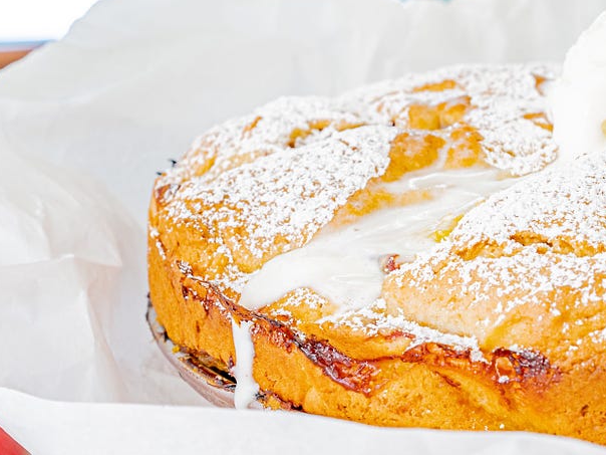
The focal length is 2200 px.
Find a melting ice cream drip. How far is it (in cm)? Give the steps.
Position in the image: (374, 238)
Opposite edges: (249, 308), (503, 174)
Size in pixels = sqrt((503 - 249)^2 + (308 - 174)^2) = 287 px
Real size ≈ 6.7 cm
Depth = focal length * real size / size in pixels = 2200 * 6.7 / 287 = 51.4 cm
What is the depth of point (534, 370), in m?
0.46
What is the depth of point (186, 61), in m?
0.69
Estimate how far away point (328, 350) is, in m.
0.48
